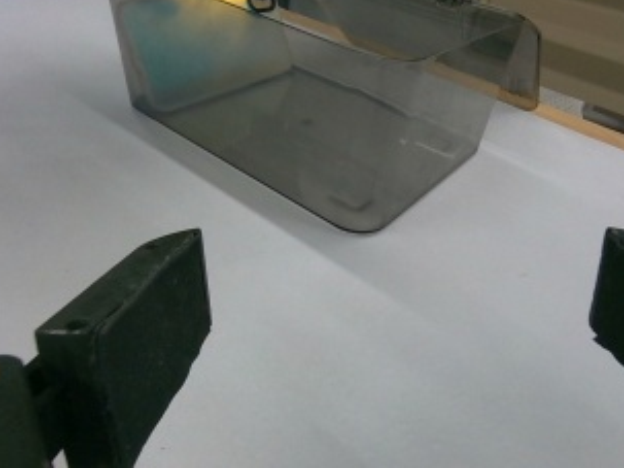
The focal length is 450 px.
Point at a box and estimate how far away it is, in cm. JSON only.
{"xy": [328, 75], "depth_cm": 20.4}
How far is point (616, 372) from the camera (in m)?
0.198
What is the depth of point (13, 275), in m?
0.197
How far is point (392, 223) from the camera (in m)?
0.262
